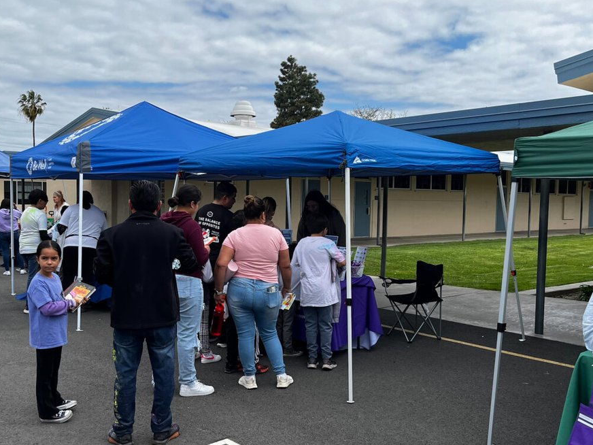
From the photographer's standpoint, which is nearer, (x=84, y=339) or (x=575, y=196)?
(x=84, y=339)

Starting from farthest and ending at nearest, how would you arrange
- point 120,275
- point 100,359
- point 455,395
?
point 100,359, point 455,395, point 120,275

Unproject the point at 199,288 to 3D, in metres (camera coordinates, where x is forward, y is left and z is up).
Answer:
(4.75, 0.83, -0.56)

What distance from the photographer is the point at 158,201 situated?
381cm

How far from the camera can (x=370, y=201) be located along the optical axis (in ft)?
68.6

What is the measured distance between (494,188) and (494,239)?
3.07 metres

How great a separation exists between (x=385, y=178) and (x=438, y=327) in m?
2.78

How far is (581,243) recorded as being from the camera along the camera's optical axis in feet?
67.2

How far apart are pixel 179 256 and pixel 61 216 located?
193 inches

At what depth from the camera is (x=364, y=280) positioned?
618 centimetres

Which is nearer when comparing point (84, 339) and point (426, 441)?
point (426, 441)

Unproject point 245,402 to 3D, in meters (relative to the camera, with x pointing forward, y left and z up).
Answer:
(4.65, 0.42, -1.50)

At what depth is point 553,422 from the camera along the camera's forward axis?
4.31m

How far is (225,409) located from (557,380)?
10.3 feet

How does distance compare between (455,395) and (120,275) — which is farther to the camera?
(455,395)

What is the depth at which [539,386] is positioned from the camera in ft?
17.0

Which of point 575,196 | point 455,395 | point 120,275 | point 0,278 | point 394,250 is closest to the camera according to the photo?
point 120,275

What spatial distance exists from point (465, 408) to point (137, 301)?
9.09ft

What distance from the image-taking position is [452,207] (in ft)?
76.1

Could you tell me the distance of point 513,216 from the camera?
4.02 meters

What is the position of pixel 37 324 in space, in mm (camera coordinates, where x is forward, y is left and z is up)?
(3917, 1839, -726)

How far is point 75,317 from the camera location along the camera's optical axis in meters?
7.92

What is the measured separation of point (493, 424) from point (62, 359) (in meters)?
4.22
